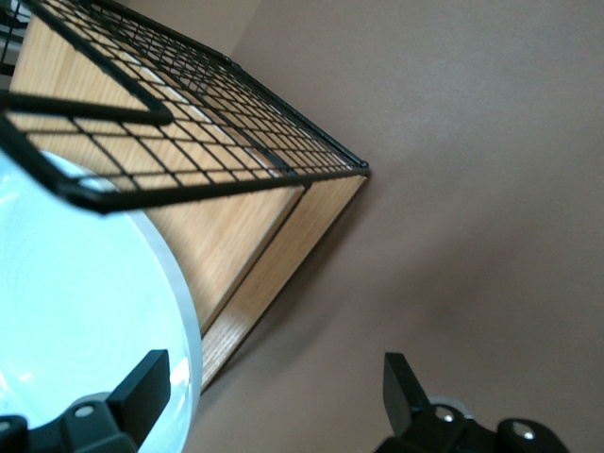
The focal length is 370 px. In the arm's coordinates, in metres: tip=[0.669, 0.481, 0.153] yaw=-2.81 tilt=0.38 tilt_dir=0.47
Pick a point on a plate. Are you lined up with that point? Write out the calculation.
Plate: pixel (95, 294)
Spot straight below the gripper: (358, 269)
Offset right in the image ≈ -0.098 m
Offset up in the image ≈ 0.023 m, after correcting for the viewing angle (in raw pixels, the point is below the landing spot)
Image right, in the arm's axes = (cos(yaw), sin(yaw)) = (cos(-2.81), sin(-2.81)) = (-0.946, -0.326)
Image up, in the arm's axes = (-sin(yaw), cos(yaw)) = (0.326, -0.946)
Move = offset right × image right + offset up × image up = -0.098 × (-0.946, -0.326) + 0.023 × (0.326, -0.946) = (0.100, 0.010) m
New position = tip + move = (0.669, 0.481) + (0.100, 0.010) = (0.769, 0.491) m
Length of the move = √(0.100² + 0.010²) = 0.100 m
Lined up (within 0.02 m)? 0.100 ≥ 0.02, so no
